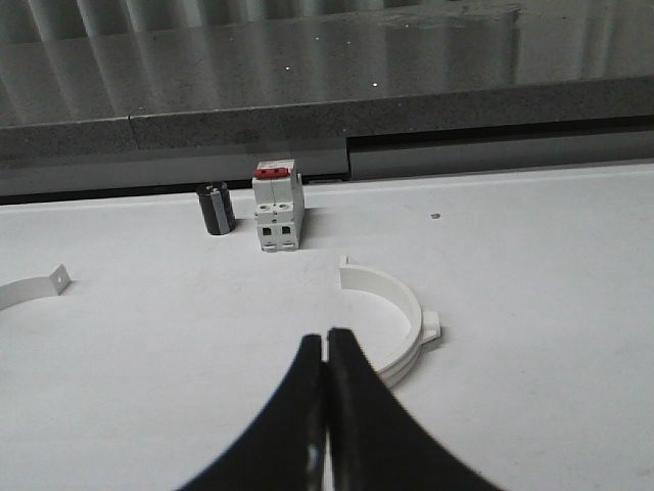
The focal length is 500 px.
(1) Is distance camera to the point at <471, 316> smaller than 500 millimetres? Write 1 for yes and 0 for no.
Solution: 1
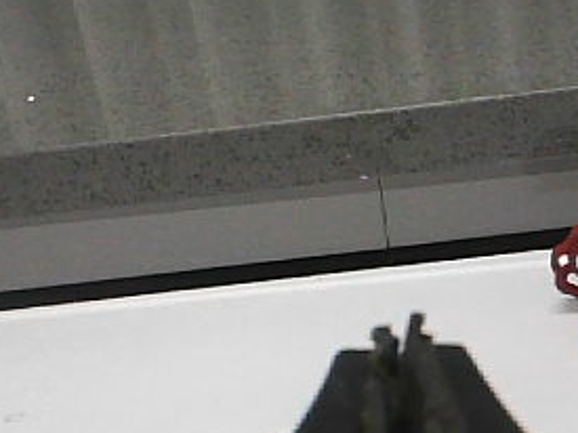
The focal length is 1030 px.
(2) Is distance camera to the point at <68, 282> smaller than 300 millimetres? Write 1 for yes and 0 for no.
Solution: 0
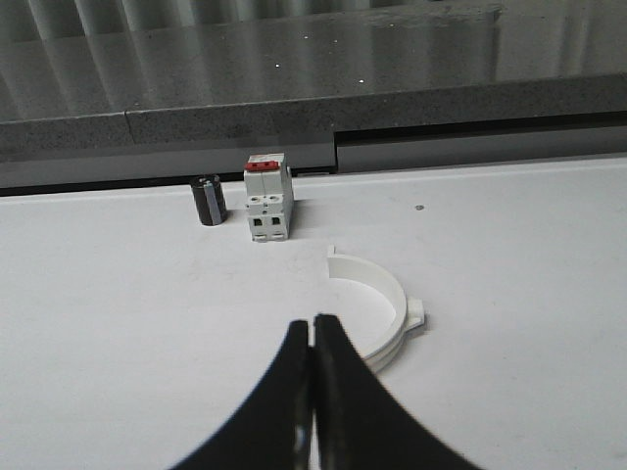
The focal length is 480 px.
(3) Is distance camera to the point at <87, 412> smaller than 450 millimetres? Write 1 for yes and 0 for no.
Solution: 1
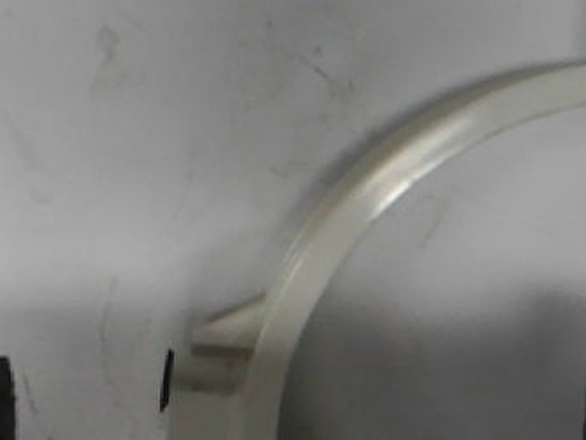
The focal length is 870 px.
(4) Is distance camera to the point at <272, 306> smaller than 70 millimetres? Write 1 for yes and 0 for no.
Solution: 0
